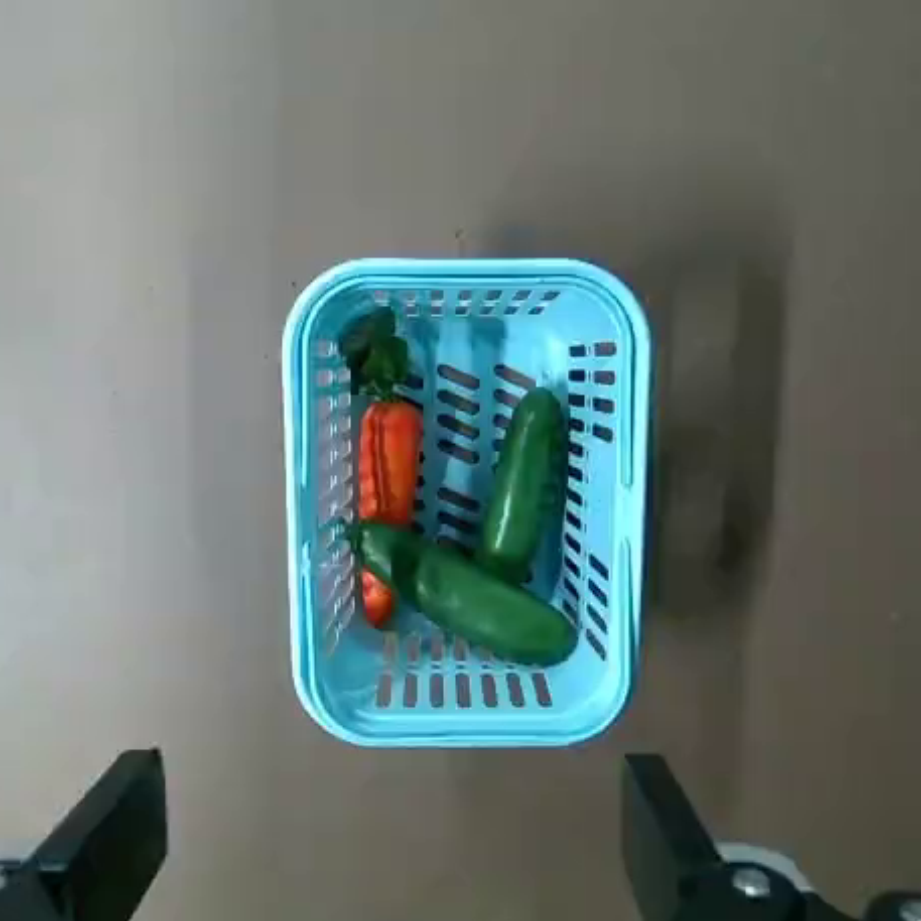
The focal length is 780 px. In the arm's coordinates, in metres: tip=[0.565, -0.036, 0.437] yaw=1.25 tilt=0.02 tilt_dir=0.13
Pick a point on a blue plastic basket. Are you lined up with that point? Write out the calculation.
Blue plastic basket: at (490, 327)
Going straight down, the gripper lands at: (427, 483)
Offset right in the picture ≈ 0.047 m
Offset up in the picture ≈ 0.113 m
Picture right, in the arm's axes = (cos(yaw), sin(yaw)) = (cos(1.25), sin(1.25)) = (0.315, 0.949)
Picture up, in the arm's axes = (-sin(yaw), cos(yaw)) = (-0.949, 0.315)
Move = offset right * picture right + offset up * picture up = 0.047 * (0.315, 0.949) + 0.113 * (-0.949, 0.315) = (-0.092, 0.080) m
Target = tip + move = (0.565, -0.036) + (-0.092, 0.080) = (0.473, 0.044) m
Length of the move = sqrt((-0.092)^2 + 0.080^2) = 0.122 m
Lined up (within 0.02 m)? 0.122 >= 0.02, so no
